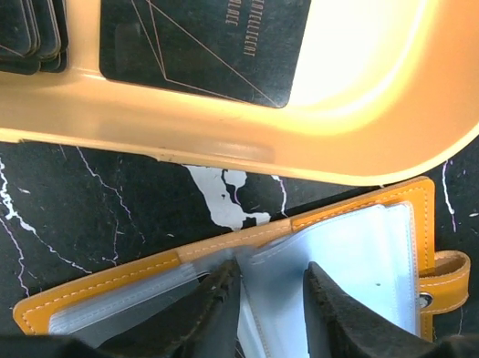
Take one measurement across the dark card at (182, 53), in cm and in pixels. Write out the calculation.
True size ≈ 5.4 cm
Opposite edges: (100, 53), (298, 53)
Size in pixels = 298 - 100 = 198 px
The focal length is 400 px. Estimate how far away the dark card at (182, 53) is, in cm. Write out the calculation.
Depth = focal length × true size / size in pixels = 400 × 5.4 / 198 = 10.9 cm
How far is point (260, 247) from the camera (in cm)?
14.8
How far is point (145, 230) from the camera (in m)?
0.136
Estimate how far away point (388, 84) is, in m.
0.124
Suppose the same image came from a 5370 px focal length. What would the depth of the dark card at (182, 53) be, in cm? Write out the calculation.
Depth = focal length × true size / size in pixels = 5370 × 5.4 / 198 = 146.5 cm
